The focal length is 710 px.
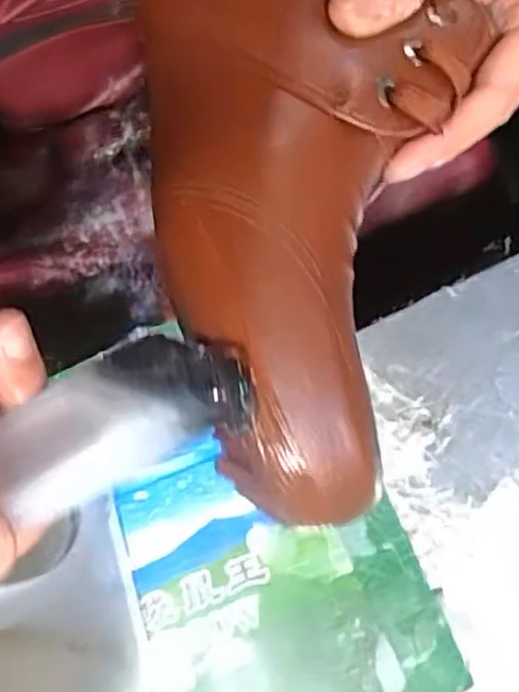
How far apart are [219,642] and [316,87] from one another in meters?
0.277

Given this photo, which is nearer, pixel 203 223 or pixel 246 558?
pixel 203 223

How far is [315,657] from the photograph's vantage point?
0.380 metres

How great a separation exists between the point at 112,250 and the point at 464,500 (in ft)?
0.923

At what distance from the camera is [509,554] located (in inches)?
15.89

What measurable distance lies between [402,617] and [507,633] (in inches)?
2.20

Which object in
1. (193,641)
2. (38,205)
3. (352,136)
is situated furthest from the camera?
(38,205)

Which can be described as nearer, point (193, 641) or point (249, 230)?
point (249, 230)

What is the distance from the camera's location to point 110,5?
432 mm

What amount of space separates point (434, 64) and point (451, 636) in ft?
0.912

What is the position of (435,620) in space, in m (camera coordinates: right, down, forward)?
(0.085, 0.134, 0.385)

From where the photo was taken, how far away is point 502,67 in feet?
0.906

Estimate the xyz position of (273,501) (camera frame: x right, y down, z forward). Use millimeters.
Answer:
(3, 46, 221)

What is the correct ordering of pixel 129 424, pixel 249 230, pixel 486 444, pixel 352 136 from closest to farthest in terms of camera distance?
pixel 129 424, pixel 249 230, pixel 352 136, pixel 486 444

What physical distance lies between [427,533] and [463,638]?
0.168ft

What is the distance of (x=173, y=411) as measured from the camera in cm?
19.6

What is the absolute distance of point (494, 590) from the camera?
1.308 ft

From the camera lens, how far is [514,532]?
1.333 ft

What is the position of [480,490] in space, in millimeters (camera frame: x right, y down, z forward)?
(116, 75, 408)

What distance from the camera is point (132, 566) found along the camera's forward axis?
0.371 meters

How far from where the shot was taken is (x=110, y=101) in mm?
503

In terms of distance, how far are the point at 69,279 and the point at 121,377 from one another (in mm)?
327

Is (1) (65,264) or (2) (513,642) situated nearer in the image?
(2) (513,642)
